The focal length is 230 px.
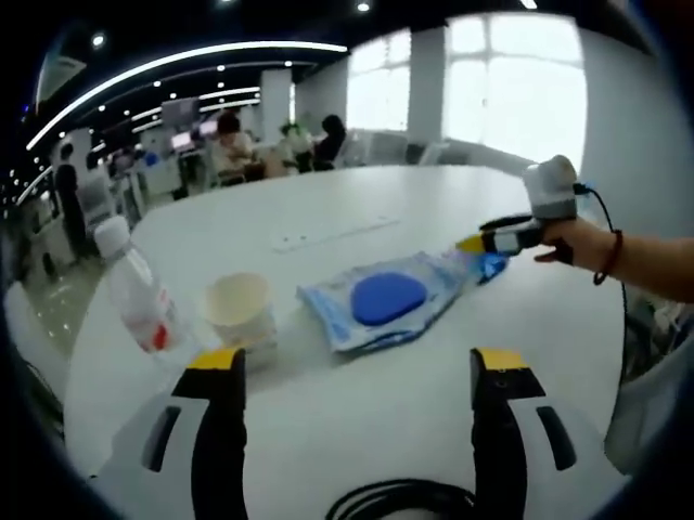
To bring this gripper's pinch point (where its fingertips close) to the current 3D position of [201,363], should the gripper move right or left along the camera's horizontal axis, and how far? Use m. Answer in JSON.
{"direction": "left", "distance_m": 0.065}

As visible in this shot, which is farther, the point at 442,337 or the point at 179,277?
the point at 179,277

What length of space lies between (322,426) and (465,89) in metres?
3.021

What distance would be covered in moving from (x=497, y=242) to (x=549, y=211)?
0.296 ft

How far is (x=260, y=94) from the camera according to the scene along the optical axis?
4.031 m

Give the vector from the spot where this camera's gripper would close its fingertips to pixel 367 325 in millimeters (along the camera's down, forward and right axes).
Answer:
(32, 131, 15)

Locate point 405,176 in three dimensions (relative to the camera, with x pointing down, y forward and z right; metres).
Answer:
(-0.345, 0.967, 0.216)

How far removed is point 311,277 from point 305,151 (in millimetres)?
2971

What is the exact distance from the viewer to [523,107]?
1471 millimetres

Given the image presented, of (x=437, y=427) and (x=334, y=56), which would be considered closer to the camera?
(x=437, y=427)

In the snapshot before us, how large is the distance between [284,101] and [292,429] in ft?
19.276

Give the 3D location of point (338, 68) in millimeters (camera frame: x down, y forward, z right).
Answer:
(-3881, 3670, -365)

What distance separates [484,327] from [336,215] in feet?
1.342

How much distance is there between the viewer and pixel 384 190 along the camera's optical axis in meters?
0.754

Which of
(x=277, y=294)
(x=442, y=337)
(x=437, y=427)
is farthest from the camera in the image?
(x=277, y=294)

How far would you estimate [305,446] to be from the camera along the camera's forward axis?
0.137 metres

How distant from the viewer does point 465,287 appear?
1.060 ft

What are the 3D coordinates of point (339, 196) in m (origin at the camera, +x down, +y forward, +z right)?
(-0.170, 0.670, -0.048)

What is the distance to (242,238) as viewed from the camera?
0.434 meters

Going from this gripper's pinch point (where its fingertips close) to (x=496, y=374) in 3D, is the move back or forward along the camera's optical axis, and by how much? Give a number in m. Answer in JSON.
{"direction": "back", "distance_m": 0.050}

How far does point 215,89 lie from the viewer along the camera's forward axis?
3814mm

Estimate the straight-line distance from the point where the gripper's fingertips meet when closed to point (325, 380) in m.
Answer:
0.106

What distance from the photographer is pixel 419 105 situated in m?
2.545

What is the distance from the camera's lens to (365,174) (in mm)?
945

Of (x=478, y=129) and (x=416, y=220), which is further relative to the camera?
(x=478, y=129)

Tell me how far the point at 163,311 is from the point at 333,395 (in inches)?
6.62

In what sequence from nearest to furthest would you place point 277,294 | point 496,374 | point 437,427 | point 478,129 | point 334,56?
point 496,374 < point 437,427 < point 277,294 < point 478,129 < point 334,56
